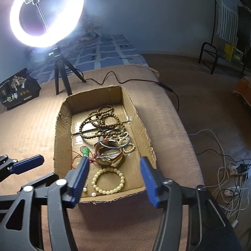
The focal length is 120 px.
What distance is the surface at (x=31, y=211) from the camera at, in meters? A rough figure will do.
0.04
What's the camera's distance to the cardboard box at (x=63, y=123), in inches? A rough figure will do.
11
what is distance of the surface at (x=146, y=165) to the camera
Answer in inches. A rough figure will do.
4
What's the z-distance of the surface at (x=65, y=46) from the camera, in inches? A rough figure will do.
32
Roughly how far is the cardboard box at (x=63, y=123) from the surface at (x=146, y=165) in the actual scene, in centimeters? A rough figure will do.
24
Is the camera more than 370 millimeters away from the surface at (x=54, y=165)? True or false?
False.
